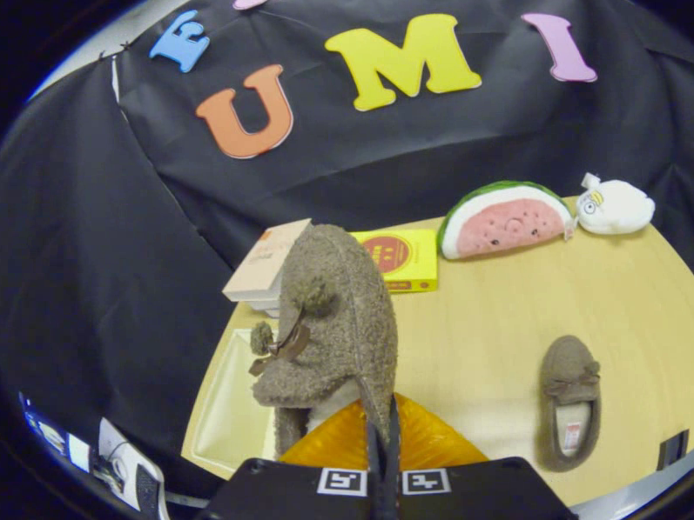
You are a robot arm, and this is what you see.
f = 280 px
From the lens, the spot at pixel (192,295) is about 96.1 cm away.
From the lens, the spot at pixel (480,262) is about 54.9 cm away.
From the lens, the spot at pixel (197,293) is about 98.1 cm away.
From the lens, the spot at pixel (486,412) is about 30.3 cm away.
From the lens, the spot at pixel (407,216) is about 86.2 cm away.
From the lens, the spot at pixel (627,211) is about 34.2 cm away.
